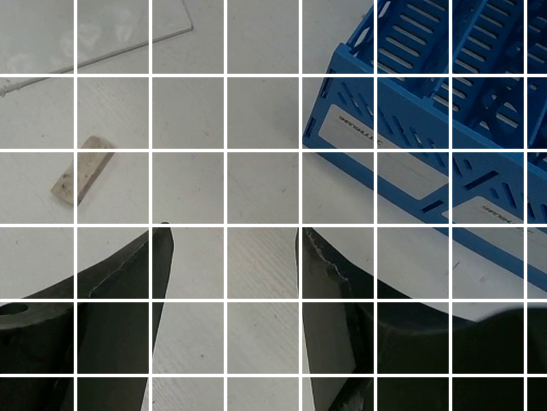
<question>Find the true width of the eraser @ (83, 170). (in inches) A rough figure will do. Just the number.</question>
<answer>1</answer>
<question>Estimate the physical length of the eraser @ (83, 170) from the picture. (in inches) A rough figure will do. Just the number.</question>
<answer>2</answer>
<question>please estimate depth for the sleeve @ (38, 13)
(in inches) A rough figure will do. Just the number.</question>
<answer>14</answer>
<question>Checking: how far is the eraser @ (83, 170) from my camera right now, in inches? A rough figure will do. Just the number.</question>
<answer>12</answer>
